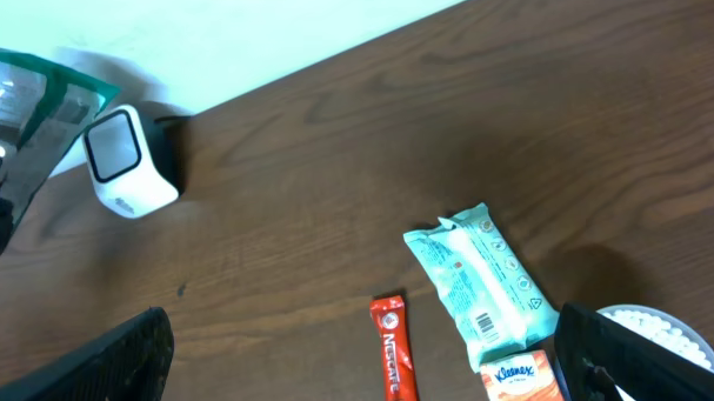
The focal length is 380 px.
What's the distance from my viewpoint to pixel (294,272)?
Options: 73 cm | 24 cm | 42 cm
42 cm
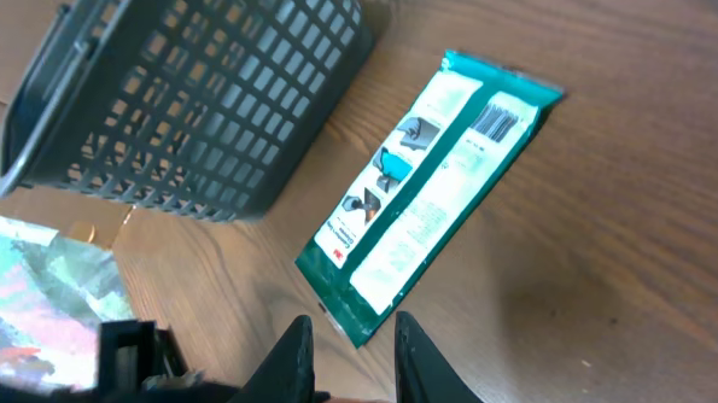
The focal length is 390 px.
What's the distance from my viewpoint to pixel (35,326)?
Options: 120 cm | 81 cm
81 cm
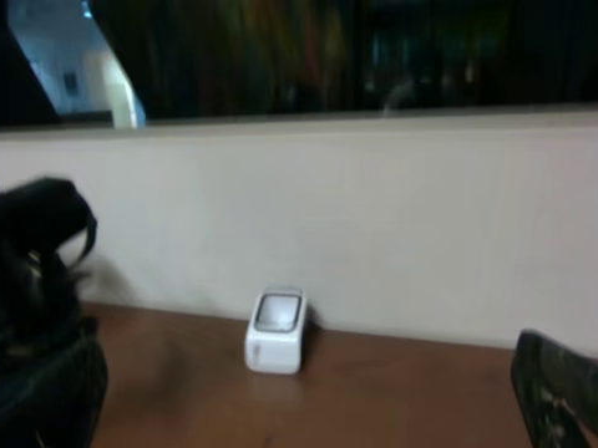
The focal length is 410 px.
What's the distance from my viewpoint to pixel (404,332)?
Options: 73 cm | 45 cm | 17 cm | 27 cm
73 cm
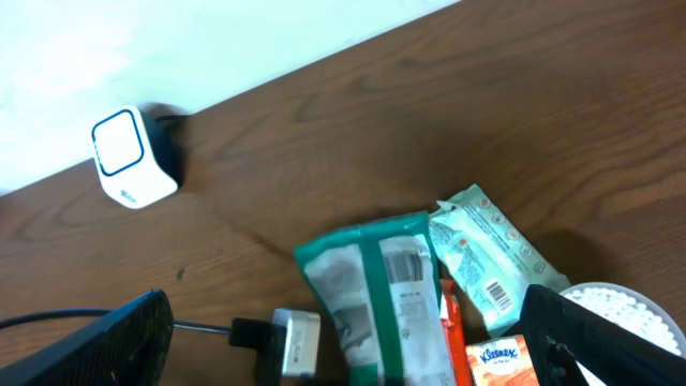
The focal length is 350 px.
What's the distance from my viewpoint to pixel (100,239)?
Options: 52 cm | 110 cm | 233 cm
52 cm
